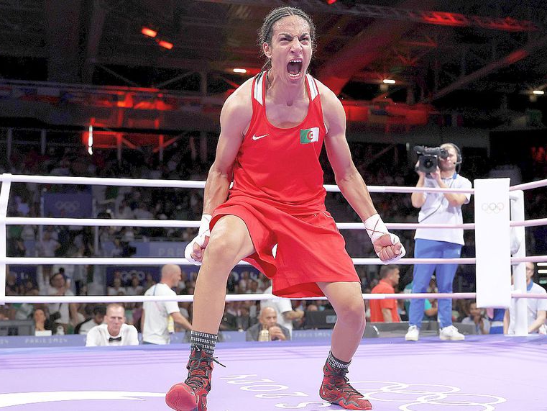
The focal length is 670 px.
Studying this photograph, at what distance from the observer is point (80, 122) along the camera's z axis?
11.2m

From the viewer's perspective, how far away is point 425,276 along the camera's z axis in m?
3.77

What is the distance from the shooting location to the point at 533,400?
6.02 feet

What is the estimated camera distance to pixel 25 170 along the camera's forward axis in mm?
11330

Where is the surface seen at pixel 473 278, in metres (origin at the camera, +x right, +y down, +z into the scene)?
(3.72, 1.37, 12.51)

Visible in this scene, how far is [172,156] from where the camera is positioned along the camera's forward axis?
41.6 feet

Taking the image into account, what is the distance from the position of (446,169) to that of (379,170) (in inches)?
372

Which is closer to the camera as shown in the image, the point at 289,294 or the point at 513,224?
the point at 289,294

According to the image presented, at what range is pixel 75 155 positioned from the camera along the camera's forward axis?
39.0ft

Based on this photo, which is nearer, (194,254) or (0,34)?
(194,254)

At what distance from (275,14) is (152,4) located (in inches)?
295

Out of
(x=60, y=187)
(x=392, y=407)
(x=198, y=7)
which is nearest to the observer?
(x=392, y=407)

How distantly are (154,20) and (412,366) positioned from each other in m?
7.78

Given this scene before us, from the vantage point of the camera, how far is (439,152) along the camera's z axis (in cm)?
382

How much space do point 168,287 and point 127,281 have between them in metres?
5.09

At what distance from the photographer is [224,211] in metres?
1.85

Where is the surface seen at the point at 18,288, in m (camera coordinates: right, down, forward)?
(-3.52, 1.15, 9.28)

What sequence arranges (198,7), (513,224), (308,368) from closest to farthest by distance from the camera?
(308,368), (513,224), (198,7)

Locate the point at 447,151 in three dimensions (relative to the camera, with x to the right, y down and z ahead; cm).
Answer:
(100, -31, 386)

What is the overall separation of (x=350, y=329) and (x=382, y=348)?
145 centimetres

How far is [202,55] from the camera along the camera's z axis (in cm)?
1106

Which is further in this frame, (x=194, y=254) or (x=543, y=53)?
(x=543, y=53)

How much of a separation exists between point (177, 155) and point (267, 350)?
32.2ft
